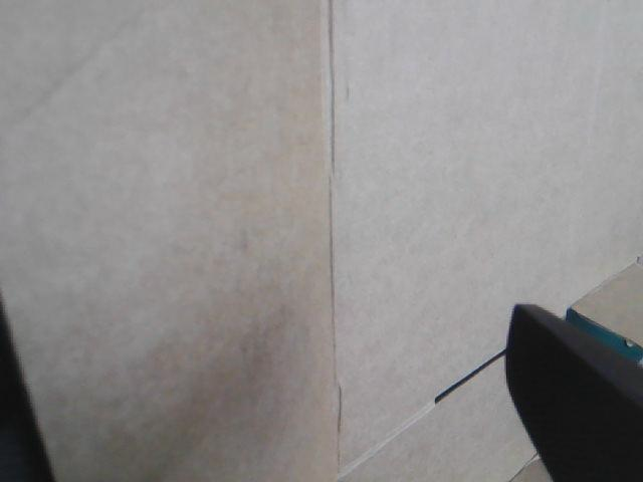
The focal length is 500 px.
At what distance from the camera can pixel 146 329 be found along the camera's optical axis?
139 millimetres

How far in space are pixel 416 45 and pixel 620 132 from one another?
21.6cm

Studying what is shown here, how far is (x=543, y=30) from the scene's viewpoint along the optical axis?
23.1cm

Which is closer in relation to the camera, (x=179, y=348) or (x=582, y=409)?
(x=582, y=409)

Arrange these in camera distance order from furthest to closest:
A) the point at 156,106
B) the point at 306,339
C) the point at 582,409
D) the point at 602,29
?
1. the point at 602,29
2. the point at 306,339
3. the point at 156,106
4. the point at 582,409

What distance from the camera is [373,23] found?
165mm

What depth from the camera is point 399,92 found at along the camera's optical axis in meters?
0.185

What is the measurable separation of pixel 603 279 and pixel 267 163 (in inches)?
13.04

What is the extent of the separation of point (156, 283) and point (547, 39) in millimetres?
208

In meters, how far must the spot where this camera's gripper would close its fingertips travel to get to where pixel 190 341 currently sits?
0.050

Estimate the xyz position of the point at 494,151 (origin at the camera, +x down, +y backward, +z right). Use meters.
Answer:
(-0.031, -0.239, 0.085)

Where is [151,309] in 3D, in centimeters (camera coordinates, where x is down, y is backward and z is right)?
(2.6, -13.9, -4.6)

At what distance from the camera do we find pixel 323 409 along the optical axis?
19.8 cm

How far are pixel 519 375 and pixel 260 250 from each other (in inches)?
3.28

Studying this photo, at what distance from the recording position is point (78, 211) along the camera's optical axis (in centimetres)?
12.0

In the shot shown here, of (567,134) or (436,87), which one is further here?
(567,134)

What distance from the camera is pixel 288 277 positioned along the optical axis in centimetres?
17.1

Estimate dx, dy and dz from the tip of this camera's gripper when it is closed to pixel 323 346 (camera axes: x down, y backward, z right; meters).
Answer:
(0.019, -0.071, 0.001)

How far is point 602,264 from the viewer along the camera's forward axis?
37.2 centimetres

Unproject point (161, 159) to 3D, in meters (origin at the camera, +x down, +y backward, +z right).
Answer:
(-0.015, -0.131, -0.041)

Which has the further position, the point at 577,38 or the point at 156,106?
the point at 577,38

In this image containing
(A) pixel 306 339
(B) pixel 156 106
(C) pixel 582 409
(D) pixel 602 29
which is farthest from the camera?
(D) pixel 602 29

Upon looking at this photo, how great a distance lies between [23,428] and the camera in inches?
3.02

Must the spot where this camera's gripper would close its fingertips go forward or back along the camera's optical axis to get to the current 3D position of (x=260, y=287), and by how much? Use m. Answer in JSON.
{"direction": "forward", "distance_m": 0.044}

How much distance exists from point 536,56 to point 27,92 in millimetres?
212

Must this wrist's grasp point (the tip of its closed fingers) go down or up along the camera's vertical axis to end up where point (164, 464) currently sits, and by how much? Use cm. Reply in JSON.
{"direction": "down", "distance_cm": 4.3}

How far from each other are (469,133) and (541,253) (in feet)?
0.401
